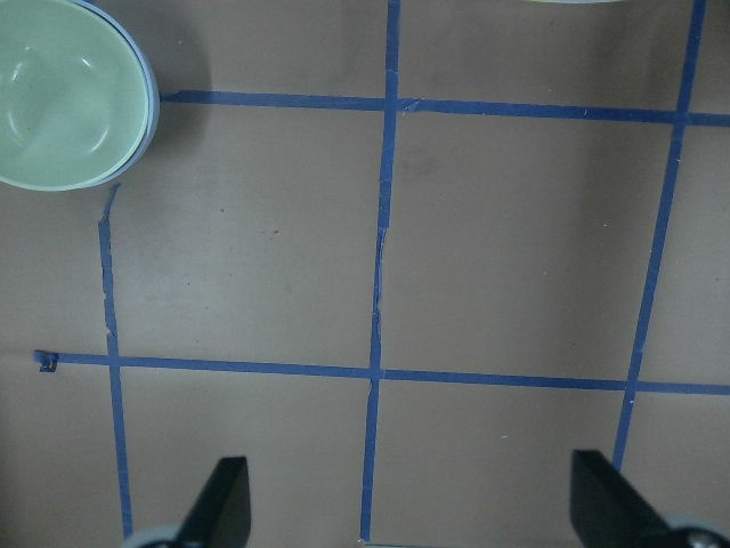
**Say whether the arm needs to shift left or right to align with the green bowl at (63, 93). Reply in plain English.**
To reach the green bowl at (63, 93), the hand has to go left.

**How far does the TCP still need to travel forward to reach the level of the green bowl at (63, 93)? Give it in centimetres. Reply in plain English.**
To be level with the green bowl at (63, 93), the gripper must still advance 28.9 centimetres.

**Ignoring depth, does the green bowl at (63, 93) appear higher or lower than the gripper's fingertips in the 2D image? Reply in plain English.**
In the 2D image, the green bowl at (63, 93) appears higher than the gripper's fingertips.

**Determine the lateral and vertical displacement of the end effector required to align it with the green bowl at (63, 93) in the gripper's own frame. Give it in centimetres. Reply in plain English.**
The in-plane displacement from the gripper axis to the green bowl at (63, 93) amounts to 26.0 centimetres to the left and 17.4 centimetres up.

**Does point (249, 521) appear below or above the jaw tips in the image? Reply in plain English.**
In the image, point (249, 521) is below the jaw tips.

